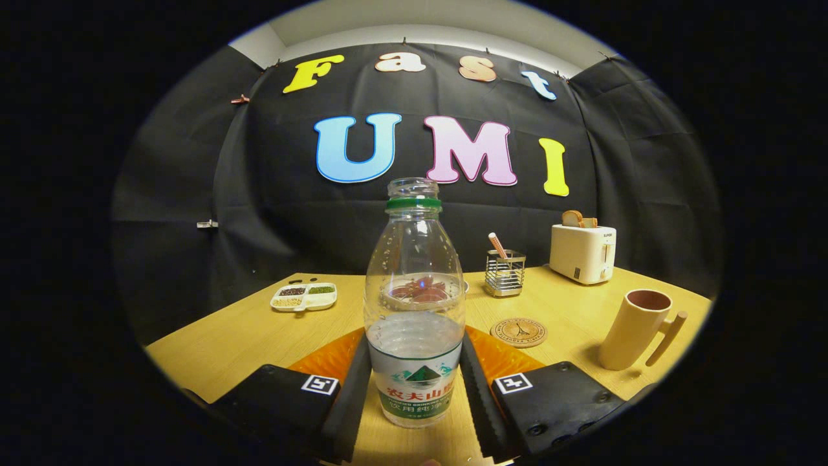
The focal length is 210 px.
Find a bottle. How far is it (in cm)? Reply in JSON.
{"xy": [415, 288], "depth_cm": 10.1}
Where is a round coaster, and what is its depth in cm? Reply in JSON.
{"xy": [519, 331], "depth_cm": 26.3}
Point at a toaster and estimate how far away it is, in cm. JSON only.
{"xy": [582, 248], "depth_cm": 43.0}
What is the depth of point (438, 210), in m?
0.115
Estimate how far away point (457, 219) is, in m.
0.701
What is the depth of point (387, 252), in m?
0.107
